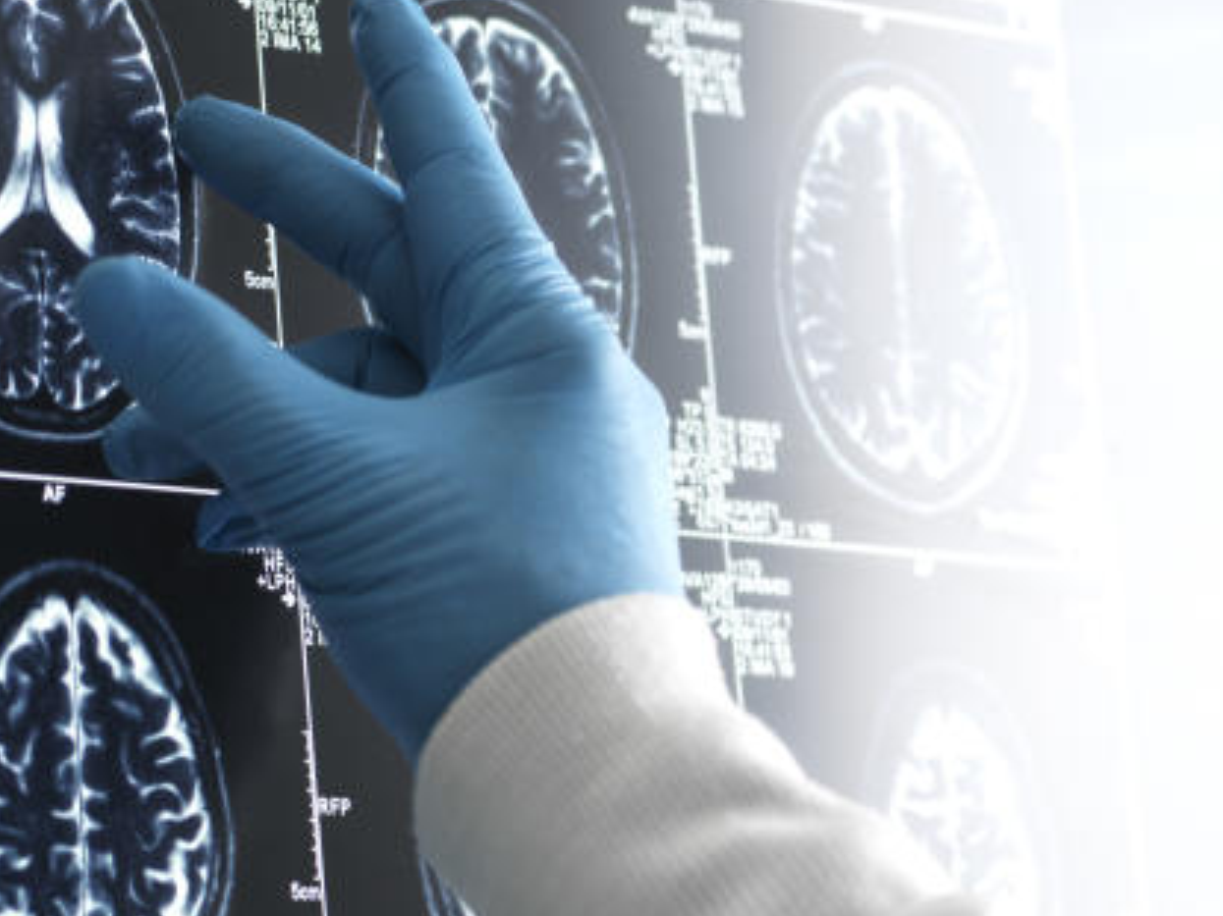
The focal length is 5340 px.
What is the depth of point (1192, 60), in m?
1.626
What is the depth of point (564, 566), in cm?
129.0
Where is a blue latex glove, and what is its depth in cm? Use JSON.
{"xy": [405, 404], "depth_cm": 132.8}
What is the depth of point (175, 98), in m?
1.384
